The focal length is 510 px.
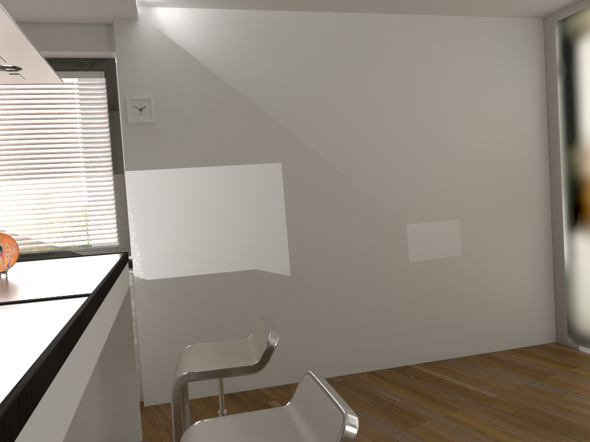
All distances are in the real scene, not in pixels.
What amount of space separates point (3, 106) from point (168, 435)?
40.2 ft

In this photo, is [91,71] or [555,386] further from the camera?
[91,71]

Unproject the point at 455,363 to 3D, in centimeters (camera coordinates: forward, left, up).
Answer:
(403, -127, -113)

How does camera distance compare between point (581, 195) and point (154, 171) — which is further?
point (581, 195)

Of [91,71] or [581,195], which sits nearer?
[91,71]

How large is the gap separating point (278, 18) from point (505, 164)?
7.12 ft

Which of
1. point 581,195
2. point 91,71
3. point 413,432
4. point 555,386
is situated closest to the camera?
point 413,432

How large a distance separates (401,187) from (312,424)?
2.84m

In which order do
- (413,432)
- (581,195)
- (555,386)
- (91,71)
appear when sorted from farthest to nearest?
(581,195)
(91,71)
(555,386)
(413,432)

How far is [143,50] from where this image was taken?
3493 mm

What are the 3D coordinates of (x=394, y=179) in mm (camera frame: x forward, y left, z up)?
(3981, -779, 326)

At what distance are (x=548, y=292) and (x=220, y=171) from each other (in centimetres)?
295

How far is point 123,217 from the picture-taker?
3.74 metres

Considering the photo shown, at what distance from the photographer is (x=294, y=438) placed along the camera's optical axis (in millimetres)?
1381

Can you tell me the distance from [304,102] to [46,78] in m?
1.94

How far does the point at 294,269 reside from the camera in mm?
3803

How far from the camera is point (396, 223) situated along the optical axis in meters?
4.00

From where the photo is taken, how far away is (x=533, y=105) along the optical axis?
4.28 metres

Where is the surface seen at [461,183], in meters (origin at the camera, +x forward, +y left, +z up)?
(4.13, -1.34, 0.30)

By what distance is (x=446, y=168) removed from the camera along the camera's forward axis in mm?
4092

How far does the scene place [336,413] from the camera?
1.30 meters

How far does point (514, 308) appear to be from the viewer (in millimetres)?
4290

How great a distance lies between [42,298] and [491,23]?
3964mm
